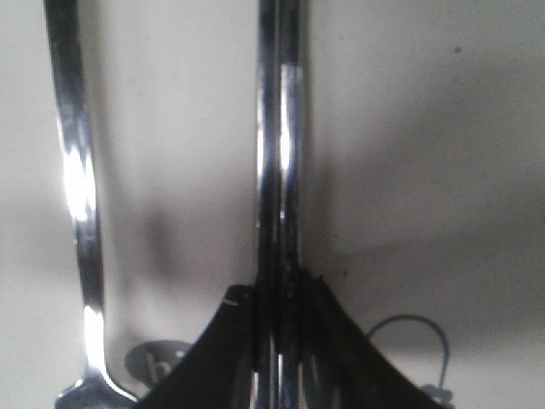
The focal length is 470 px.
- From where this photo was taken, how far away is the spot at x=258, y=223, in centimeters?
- 11.7 centimeters
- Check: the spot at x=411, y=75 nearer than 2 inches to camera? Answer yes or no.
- No
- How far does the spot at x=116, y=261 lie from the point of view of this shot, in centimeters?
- 12.4 centimeters
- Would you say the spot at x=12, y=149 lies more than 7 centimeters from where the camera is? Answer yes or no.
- Yes
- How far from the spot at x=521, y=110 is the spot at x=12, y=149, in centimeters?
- 11.8 centimeters
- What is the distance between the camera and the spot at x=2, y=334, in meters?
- 0.133 meters
